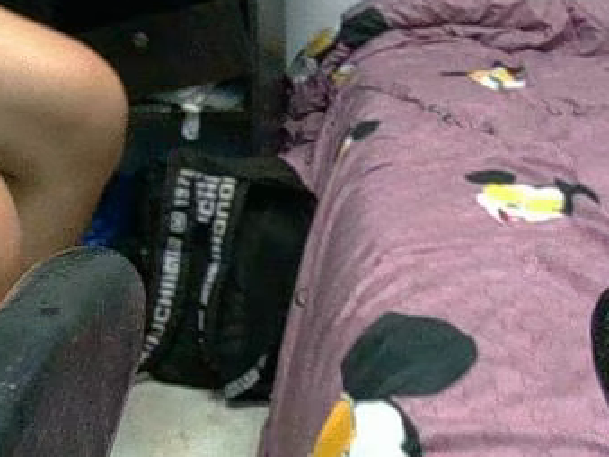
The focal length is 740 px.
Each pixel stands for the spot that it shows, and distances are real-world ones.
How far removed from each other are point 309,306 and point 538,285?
279 mm

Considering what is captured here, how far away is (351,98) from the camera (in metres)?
1.146

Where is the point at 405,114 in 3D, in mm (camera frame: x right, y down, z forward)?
(133, -150, 965)

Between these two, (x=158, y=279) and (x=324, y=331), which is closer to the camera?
(x=324, y=331)

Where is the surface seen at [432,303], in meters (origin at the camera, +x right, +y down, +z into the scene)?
(0.097, 0.057, 0.550)

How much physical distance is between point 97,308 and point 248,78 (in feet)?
3.380

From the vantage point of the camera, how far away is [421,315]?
53.6cm

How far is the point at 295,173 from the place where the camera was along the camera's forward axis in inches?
43.32

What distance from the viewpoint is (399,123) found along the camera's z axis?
0.938 m

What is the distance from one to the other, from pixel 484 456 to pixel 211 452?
0.666m

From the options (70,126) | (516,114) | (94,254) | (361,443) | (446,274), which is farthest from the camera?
(516,114)

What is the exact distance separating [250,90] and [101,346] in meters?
1.037

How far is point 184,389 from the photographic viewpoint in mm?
1116

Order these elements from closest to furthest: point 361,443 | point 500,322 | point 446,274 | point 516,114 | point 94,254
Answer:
point 94,254, point 361,443, point 500,322, point 446,274, point 516,114

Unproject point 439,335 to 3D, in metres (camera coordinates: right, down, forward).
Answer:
(0.094, 0.076, 0.507)

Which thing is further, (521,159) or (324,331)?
(521,159)

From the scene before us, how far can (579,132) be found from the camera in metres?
0.910

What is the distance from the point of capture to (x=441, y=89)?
104.7 cm

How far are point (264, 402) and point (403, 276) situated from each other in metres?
0.553

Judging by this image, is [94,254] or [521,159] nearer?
[94,254]

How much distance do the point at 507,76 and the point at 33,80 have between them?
735 millimetres

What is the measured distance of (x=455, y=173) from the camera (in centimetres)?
79.5

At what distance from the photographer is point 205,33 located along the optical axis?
3.432 ft
